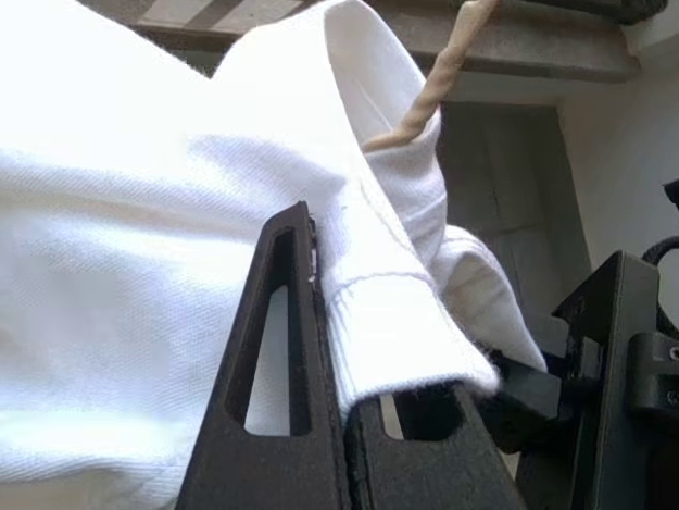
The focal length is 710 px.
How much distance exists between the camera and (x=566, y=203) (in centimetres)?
146.3

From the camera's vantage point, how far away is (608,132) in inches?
54.80

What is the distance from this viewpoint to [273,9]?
30.70 inches

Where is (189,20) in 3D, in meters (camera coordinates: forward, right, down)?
(0.709, -0.155, -0.241)

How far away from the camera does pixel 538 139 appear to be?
149.8 centimetres

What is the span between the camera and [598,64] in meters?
1.200

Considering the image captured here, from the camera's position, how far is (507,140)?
1.489 metres

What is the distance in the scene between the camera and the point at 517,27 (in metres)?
1.069

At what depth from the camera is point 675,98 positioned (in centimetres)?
128.6

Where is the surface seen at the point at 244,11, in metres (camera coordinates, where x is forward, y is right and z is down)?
(0.756, -0.104, -0.264)

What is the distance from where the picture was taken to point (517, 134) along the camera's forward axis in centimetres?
150.6

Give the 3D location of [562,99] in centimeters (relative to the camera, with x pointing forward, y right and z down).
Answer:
(144.8, 43.2, -30.7)
